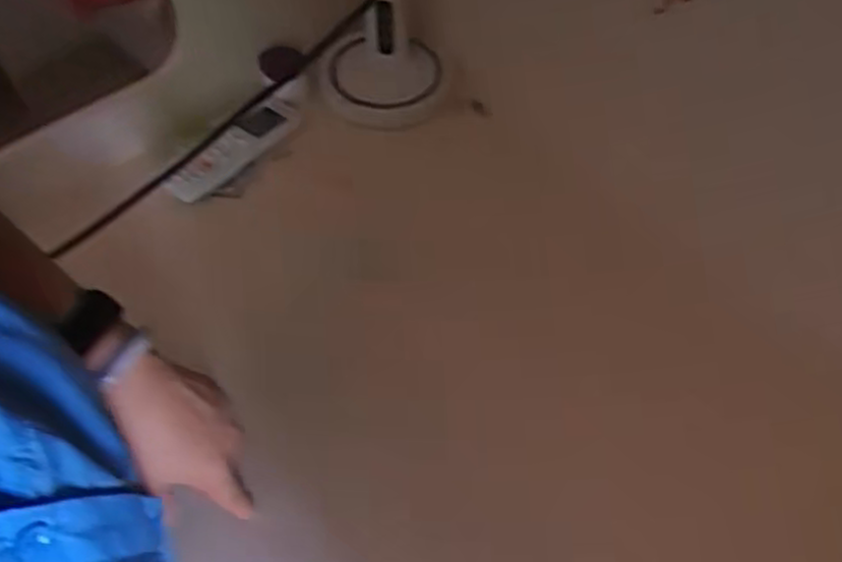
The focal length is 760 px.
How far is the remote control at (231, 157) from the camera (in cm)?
76.8
